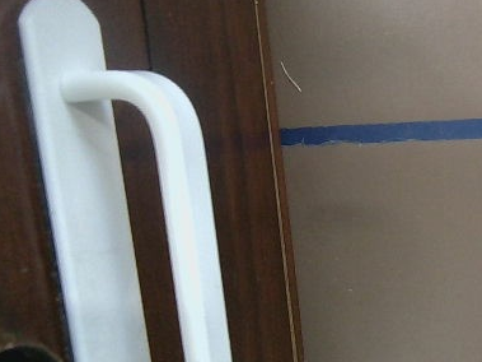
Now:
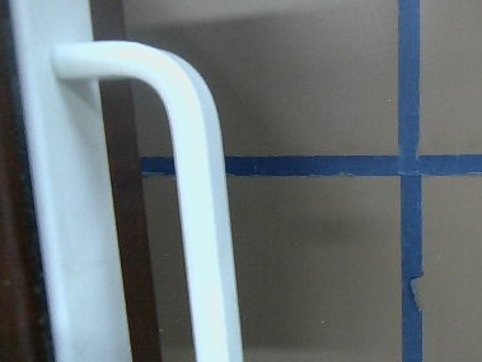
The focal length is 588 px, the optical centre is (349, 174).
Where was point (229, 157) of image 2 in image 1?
[411, 124]
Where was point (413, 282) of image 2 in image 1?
out of view
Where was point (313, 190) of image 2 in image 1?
out of view
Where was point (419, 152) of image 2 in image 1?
out of view
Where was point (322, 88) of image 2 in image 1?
out of view
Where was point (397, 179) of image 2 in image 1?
out of view
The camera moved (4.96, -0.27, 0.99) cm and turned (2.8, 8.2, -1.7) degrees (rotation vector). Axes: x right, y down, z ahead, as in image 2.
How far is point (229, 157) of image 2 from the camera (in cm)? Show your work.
In image 1: (411, 124)
Lens distortion: small
With the camera's turn undone = (411, 124) rotated by (-2.8, -8.2, 1.7) degrees = (328, 154)
Shift in x = 328 − 229 = 99 px
Pixels from centre = 328 − 349 = -21 px
Depth = (focal length × move right − pixels from centre × move ahead) ÷ shift = (588 × 4.96 − (-21) × 0.99) ÷ 99 = (2916.48 − (-20.79)) ÷ 99 = 2937.27 ÷ 99 = 29.7 cm
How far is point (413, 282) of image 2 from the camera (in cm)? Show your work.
In image 1: out of view, so can't triangulate
Estimated depth ≈ 28.4 cm
